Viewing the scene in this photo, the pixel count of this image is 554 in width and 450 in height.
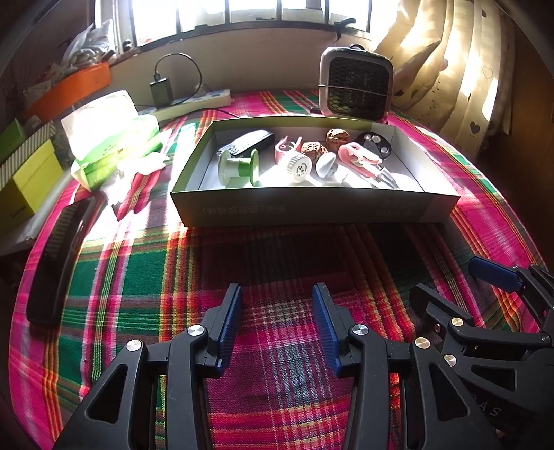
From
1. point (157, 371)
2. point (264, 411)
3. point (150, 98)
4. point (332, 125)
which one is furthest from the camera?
point (150, 98)

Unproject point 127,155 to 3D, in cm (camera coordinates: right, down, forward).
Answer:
(-19.7, -10.7, 21.8)

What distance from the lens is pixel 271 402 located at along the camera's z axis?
8.6cm

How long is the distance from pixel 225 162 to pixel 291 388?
0.557 ft

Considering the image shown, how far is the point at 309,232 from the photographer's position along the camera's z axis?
15.7 cm

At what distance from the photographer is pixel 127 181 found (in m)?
0.189

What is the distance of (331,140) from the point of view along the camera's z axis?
0.707 feet

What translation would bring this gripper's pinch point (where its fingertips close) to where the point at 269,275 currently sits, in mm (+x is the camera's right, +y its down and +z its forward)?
(-5, -9, 5)

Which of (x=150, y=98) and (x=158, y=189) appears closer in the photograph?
(x=158, y=189)

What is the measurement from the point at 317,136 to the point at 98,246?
0.900 feet

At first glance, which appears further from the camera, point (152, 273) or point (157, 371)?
point (152, 273)

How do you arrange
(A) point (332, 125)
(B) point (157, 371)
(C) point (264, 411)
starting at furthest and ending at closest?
(A) point (332, 125)
(C) point (264, 411)
(B) point (157, 371)

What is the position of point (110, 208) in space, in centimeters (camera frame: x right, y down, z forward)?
(-18.5, -3.0, 18.3)

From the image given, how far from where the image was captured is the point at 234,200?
13.9cm

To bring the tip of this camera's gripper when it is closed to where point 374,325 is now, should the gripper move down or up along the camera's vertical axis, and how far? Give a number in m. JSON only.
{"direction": "down", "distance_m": 0.019}

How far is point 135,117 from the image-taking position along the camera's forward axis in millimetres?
235

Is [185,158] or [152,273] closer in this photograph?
[152,273]

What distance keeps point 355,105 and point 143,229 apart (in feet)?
1.071

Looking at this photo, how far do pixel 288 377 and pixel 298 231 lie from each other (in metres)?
0.101

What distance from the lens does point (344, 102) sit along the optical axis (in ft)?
0.887

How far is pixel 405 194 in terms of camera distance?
0.447 ft

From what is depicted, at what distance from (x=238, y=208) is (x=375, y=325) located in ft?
0.386

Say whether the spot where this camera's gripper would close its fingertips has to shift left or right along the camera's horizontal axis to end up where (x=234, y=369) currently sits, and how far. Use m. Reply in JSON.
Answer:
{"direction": "left", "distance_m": 0.022}

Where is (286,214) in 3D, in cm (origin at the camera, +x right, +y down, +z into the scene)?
(0.7, -1.5, 15.0)

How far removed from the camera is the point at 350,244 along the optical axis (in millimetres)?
150

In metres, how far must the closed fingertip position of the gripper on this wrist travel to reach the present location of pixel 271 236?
0.042

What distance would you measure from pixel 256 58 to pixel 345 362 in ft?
2.132
